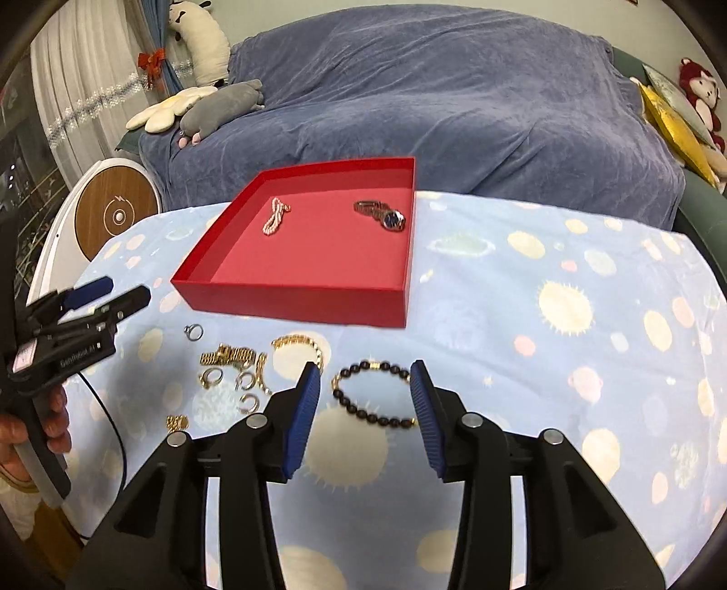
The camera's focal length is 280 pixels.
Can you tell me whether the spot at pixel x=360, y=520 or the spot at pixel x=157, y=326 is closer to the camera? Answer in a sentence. Comparing how far the spot at pixel x=360, y=520 and the spot at pixel x=157, y=326 are from the camera, the nearer is the spot at pixel x=360, y=520.
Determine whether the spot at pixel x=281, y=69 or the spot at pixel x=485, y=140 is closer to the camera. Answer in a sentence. Of the spot at pixel x=281, y=69 and the spot at pixel x=485, y=140, the shallower in depth is the spot at pixel x=485, y=140.
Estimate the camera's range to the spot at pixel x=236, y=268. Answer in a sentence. In this image, the depth of the spot at pixel x=236, y=268 is roughly 31.4 cm.
